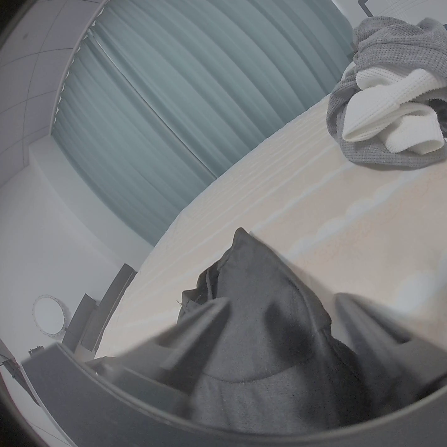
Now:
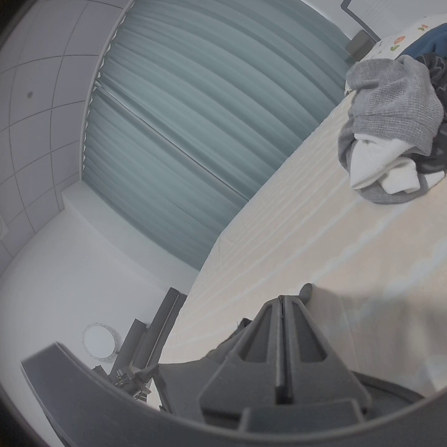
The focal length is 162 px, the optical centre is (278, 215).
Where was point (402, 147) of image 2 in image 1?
[427, 81]
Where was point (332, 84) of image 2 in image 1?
[329, 76]
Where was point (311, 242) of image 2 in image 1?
[276, 215]
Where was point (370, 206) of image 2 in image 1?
[365, 172]
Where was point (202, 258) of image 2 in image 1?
[159, 234]
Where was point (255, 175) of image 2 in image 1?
[230, 154]
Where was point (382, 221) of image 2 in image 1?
[384, 189]
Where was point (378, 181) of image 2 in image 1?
[382, 136]
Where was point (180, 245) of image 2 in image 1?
[140, 219]
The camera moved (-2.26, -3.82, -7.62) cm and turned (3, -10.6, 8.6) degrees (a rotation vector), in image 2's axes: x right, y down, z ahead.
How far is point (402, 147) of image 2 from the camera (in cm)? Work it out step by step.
Match in image 1: (427, 81)
Lens distortion: too large to triangulate
Depth ≈ 12.9 cm
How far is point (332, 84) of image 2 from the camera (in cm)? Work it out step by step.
Match in image 1: (329, 76)
Lens distortion: too large to triangulate
Depth ≈ 108.4 cm
